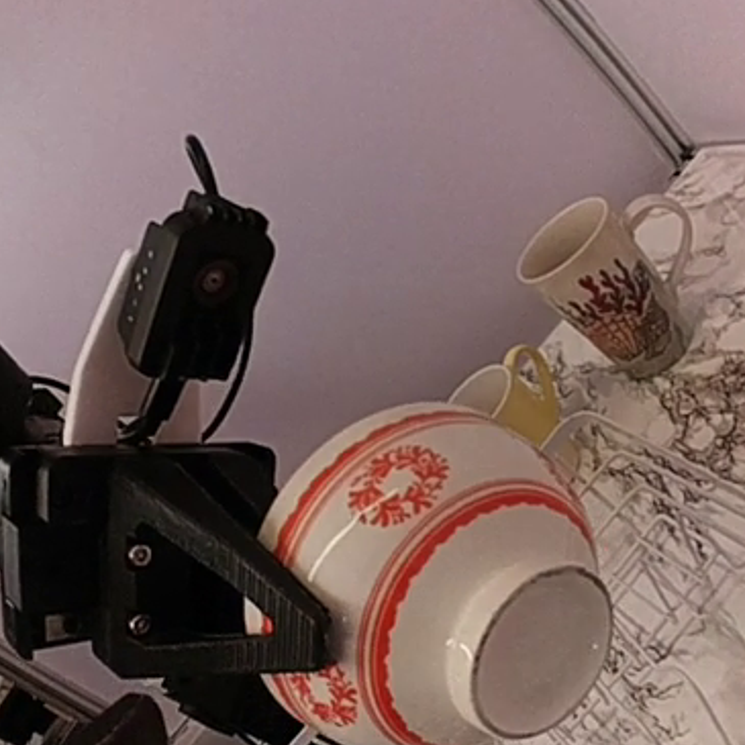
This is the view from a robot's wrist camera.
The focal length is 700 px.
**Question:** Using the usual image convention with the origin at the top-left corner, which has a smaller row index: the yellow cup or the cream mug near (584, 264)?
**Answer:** the cream mug

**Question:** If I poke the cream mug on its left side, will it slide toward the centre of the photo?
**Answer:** no

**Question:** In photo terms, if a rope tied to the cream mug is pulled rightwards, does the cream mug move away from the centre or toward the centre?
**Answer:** away from the centre

